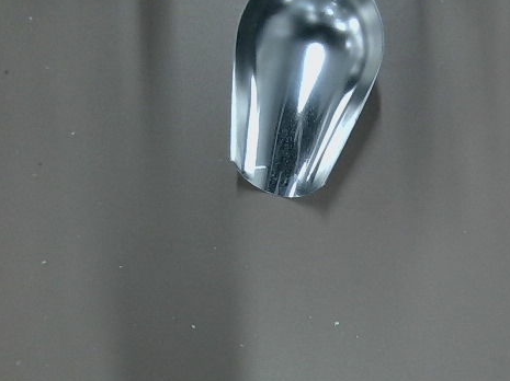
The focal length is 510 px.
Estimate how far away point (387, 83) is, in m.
0.367
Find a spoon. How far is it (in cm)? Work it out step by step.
Location: (308, 50)
Edge pixels: (232, 89), (367, 95)
Span in pixels = sqrt((367 - 232)**2 + (95 - 89)**2) = 135 px
Actual span ~ 9.0 cm
Distance = focal length * actual span / span in pixels = 510 * 9.0 / 135 = 34.0 cm
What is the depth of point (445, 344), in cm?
36.1
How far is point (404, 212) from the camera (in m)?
0.364
